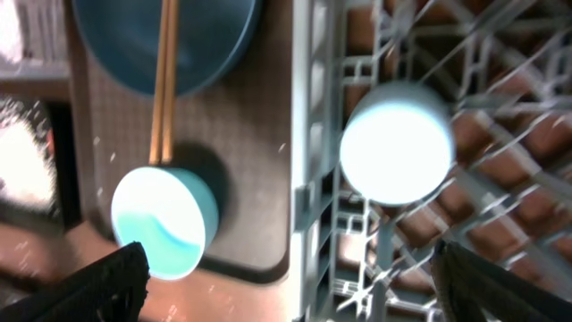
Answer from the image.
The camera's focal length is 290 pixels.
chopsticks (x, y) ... [164, 80]
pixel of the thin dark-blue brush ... not in the image
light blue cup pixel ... [396, 142]
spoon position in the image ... not visible
